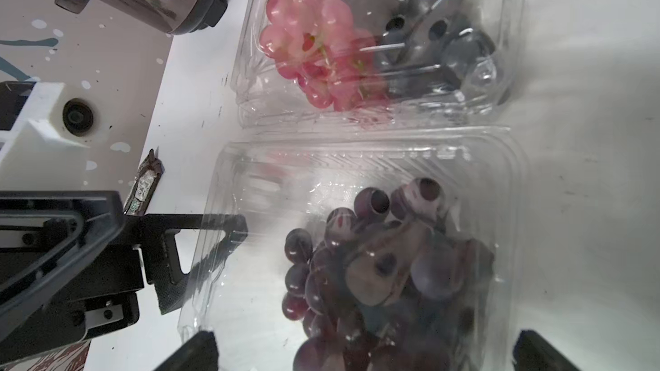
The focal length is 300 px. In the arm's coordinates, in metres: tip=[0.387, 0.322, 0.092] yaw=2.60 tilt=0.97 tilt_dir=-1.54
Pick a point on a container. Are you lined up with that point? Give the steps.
Container: pixel (381, 29)
Spot straight below the gripper: (460, 321)
Gap right in the image ≈ -0.010 m
Gap up in the image ≈ 0.135 m
Image right, in the arm's axes = (cos(yaw), sin(yaw)) = (cos(2.60), sin(2.60)) = (-0.857, 0.516)
Image up, in the arm's axes = (-sin(yaw), cos(yaw)) = (-0.516, -0.857)
Move = gap right × image right + gap up × image up = -0.010 × (-0.857, 0.516) + 0.135 × (-0.516, -0.857) = (-0.061, -0.121) m
Goal = tip + move = (0.387, 0.322) + (-0.061, -0.121) = (0.326, 0.201) m
Length of the move = √((-0.061)² + (-0.121)²) = 0.136 m
Lined up (within 0.02 m)? 0.136 ≥ 0.02, so no
